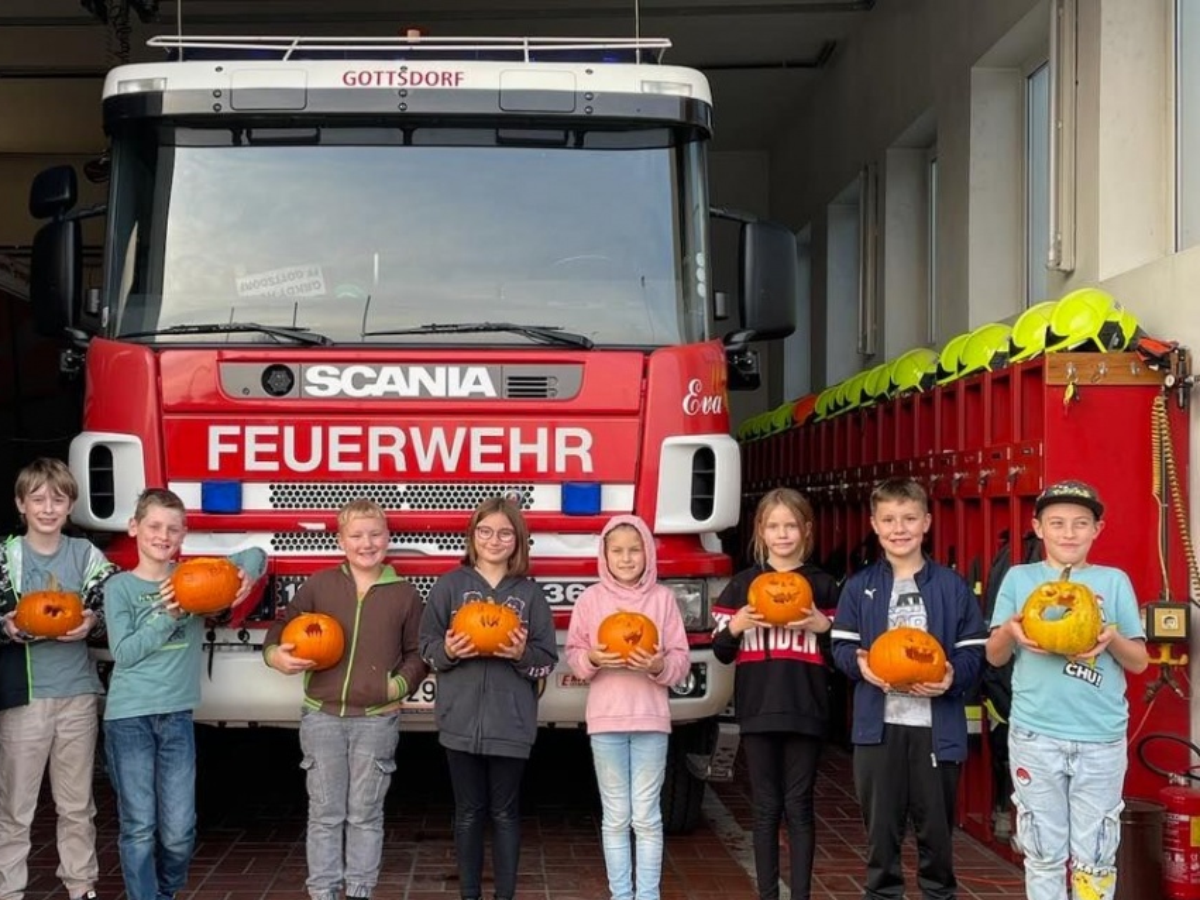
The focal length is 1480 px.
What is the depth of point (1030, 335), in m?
6.609
